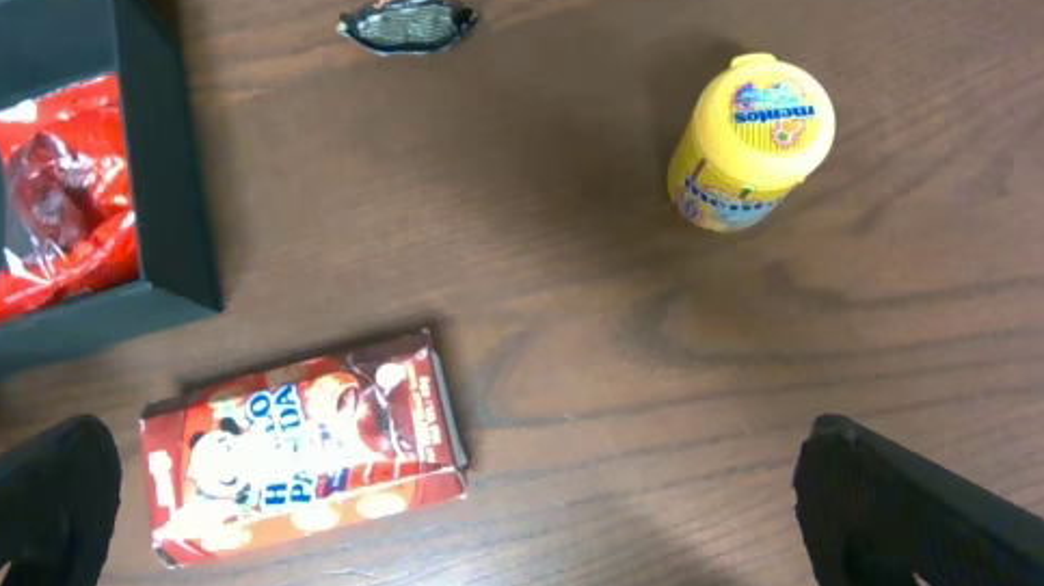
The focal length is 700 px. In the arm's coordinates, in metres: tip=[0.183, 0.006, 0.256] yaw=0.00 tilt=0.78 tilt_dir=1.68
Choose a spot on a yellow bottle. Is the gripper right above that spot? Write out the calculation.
Yellow bottle: pixel (759, 132)
Going straight down, the gripper lands at: (517, 471)
Gap right in the image ≈ 0.106 m
Gap up in the image ≈ 0.133 m
Image right, in the arm's axes = (cos(yaw), sin(yaw)) = (cos(0.00), sin(0.00)) = (1.000, 0.000)
Image up, in the arm's axes = (-sin(yaw), cos(yaw)) = (0.000, 1.000)
Move = gap right * image right + gap up * image up = 0.106 * (1.000, 0.000) + 0.133 * (0.000, 1.000) = (0.106, 0.133) m
Target = tip + move = (0.183, 0.006) + (0.106, 0.133) = (0.289, 0.139) m
Length of the move = sqrt(0.106^2 + 0.133^2) = 0.170 m
Lined up (within 0.02 m)? 0.170 >= 0.02, so no
